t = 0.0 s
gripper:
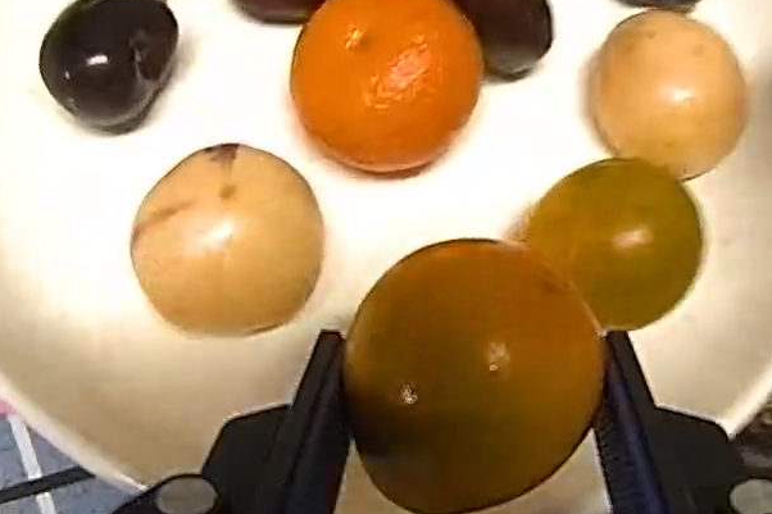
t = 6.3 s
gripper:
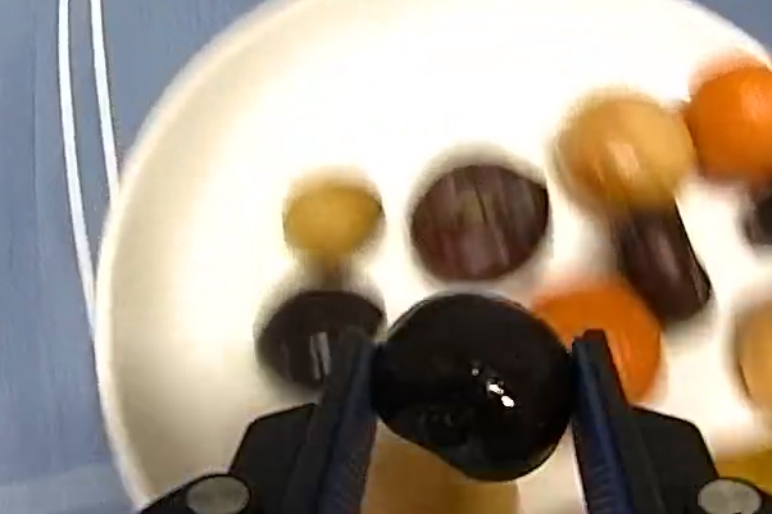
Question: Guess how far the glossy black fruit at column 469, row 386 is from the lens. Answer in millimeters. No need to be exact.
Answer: Around 108 mm

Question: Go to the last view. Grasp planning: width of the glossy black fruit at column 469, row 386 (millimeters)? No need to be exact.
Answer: Around 30 mm

